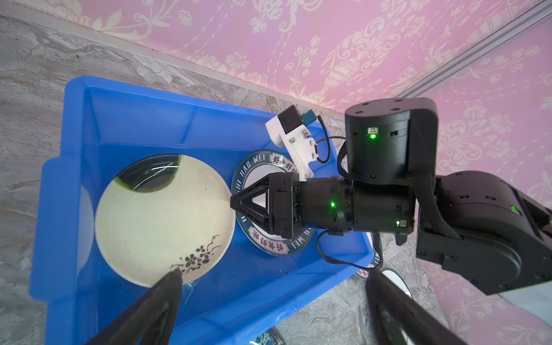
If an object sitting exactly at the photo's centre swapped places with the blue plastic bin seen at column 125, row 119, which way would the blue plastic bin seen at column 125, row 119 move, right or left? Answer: right
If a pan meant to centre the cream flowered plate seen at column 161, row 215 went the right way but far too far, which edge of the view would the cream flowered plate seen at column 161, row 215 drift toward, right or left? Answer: right
